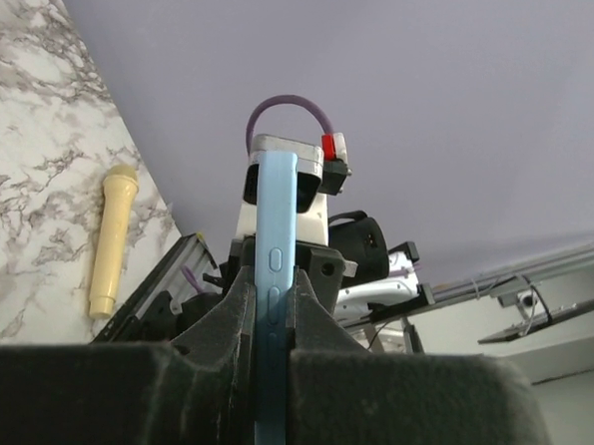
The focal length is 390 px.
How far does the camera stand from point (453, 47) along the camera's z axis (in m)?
0.65

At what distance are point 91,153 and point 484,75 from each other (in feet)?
2.10

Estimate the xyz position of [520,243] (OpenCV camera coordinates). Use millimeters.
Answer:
(447, 43, 779)

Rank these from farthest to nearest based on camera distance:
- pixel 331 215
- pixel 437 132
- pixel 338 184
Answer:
1. pixel 331 215
2. pixel 437 132
3. pixel 338 184

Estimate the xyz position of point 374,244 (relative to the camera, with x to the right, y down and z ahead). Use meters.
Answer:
(0.064, 0.019, 0.321)

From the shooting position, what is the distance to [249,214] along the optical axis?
0.783 ft

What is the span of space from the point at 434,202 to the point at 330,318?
0.71m

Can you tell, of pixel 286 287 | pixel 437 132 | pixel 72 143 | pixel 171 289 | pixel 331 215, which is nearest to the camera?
pixel 286 287

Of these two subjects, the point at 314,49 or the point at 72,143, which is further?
the point at 314,49

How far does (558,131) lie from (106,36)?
0.81 meters

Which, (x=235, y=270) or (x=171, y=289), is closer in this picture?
(x=235, y=270)

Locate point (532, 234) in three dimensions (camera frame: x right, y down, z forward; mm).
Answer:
(465, 25, 770)

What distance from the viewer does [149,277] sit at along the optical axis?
611 mm

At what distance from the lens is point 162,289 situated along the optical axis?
635mm

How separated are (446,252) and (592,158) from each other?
30.2cm

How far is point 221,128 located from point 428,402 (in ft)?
2.43

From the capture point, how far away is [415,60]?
2.159ft

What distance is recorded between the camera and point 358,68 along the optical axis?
672mm

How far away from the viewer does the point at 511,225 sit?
0.77 m

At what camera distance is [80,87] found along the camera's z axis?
1.964ft

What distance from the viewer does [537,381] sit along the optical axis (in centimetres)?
255.4

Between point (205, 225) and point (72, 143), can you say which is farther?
point (205, 225)

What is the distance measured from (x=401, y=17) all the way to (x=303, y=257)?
56.1 cm
